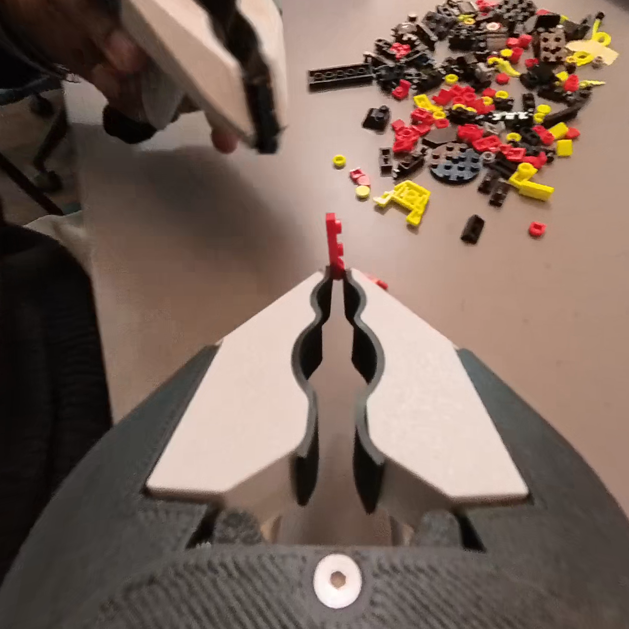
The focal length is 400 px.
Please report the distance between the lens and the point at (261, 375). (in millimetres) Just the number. 88
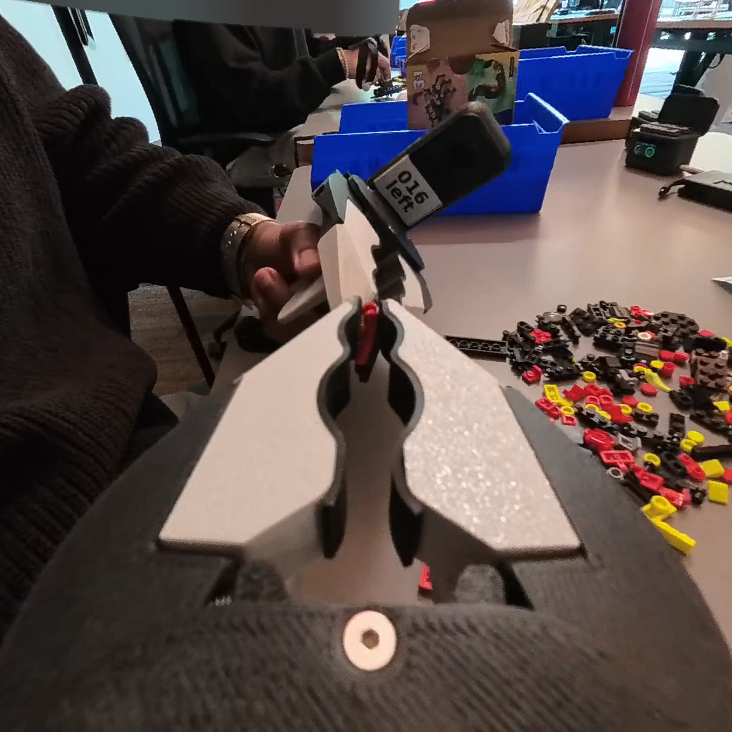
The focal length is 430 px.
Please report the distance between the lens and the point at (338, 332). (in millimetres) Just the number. 113
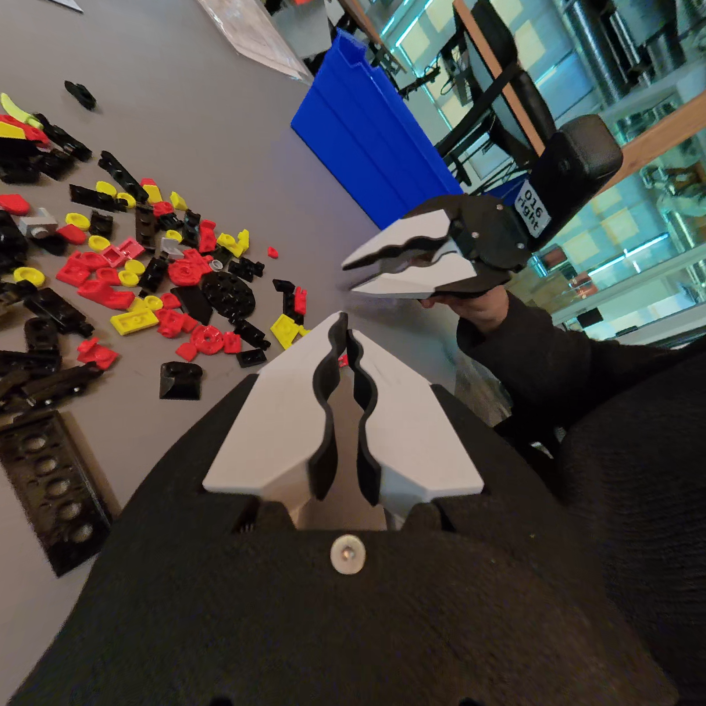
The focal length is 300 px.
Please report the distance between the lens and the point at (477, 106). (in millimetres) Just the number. 1296
